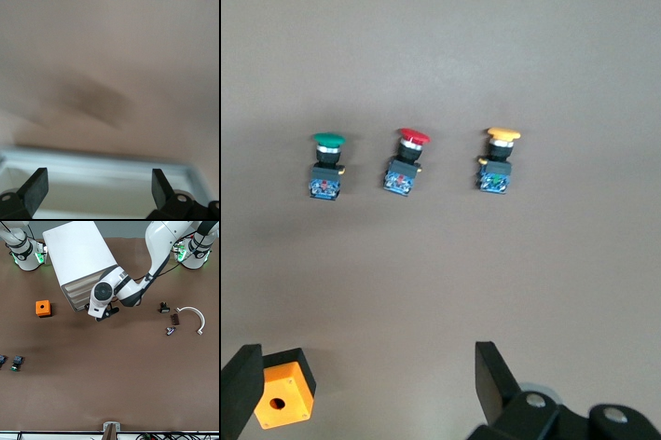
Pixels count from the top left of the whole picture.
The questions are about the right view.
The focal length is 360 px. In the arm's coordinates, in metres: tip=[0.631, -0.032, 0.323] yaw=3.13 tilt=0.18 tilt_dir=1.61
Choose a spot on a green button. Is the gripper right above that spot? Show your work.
Green button: pixel (327, 163)
Where the gripper would land: (379, 190)
Error right in the image ≈ -0.061 m
Error up in the image ≈ 0.039 m
Image right, in the arm's axes = (cos(yaw), sin(yaw)) = (cos(3.13), sin(3.13)) = (-1.000, 0.012)
Image up, in the arm's axes = (-sin(yaw), cos(yaw)) = (-0.012, -1.000)
Move = error right × image right + error up × image up = -0.061 × (-1.000, 0.012) + 0.039 × (-0.012, -1.000) = (0.061, -0.040) m
Goal = tip + move = (0.631, -0.032) + (0.061, -0.040) = (0.692, -0.072) m
Distance to move = √(0.061² + (-0.040)²) = 0.073 m
Lined up (within 0.02 m)? 0.073 ≥ 0.02, so no
